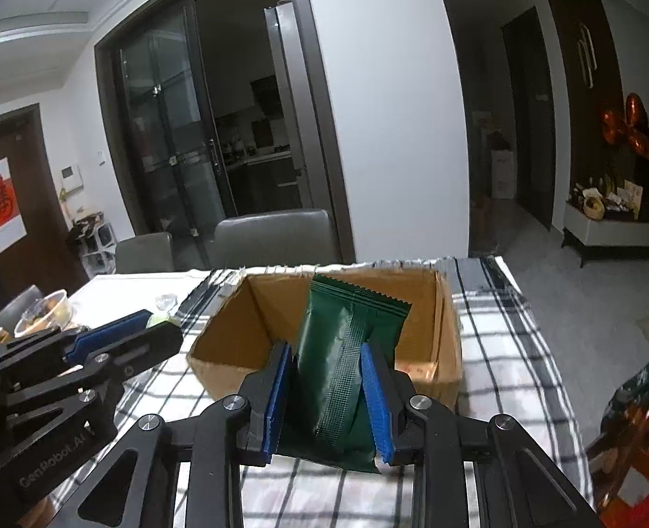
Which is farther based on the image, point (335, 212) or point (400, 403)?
point (335, 212)

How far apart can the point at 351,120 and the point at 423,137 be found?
0.330 meters

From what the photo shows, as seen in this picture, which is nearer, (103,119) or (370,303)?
(370,303)

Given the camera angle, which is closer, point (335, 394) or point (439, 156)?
point (335, 394)

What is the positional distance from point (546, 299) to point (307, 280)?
1713 mm

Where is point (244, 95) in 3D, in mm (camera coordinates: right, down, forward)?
(-1009, -2130, 3112)

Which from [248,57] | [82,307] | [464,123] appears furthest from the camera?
[248,57]

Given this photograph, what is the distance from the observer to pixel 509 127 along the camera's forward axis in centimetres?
255.6

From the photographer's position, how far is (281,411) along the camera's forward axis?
0.278ft

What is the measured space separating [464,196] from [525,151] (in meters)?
2.056

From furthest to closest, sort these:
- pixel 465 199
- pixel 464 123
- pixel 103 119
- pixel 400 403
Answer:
pixel 103 119, pixel 465 199, pixel 464 123, pixel 400 403

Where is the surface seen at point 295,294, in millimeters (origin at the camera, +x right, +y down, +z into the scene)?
(-35, 36, 344)

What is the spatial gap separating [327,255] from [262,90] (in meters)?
3.299

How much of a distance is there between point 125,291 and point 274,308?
69.4cm

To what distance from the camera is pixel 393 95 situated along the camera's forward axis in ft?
3.538

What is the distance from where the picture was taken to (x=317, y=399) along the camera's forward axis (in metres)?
0.111

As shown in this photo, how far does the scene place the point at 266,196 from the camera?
3.518m

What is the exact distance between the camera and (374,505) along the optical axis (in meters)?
0.207

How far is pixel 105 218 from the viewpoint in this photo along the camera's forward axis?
1.798 metres

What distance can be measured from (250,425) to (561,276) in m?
2.180

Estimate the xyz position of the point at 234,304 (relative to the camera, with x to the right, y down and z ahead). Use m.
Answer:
(-0.104, 0.047, 0.319)

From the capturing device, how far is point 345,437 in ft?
0.340

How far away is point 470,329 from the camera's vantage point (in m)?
0.399
